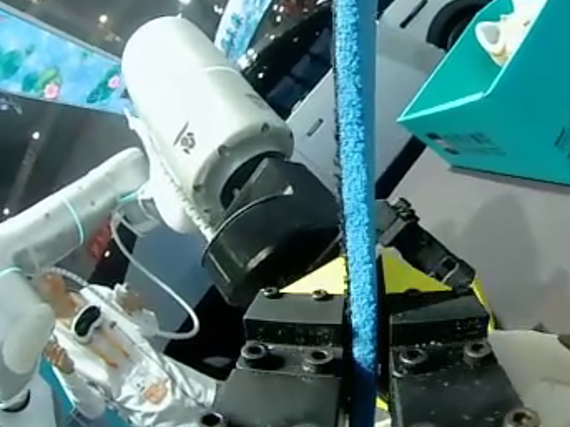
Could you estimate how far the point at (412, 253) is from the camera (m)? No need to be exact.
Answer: 0.20m.
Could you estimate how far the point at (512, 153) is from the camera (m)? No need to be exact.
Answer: 0.32m.
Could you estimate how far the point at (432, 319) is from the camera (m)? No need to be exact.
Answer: 0.08m.
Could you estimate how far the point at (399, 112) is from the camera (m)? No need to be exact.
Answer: 2.46m.
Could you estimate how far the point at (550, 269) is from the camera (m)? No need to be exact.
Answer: 0.24m.
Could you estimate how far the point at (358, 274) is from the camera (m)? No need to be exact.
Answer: 0.08m.
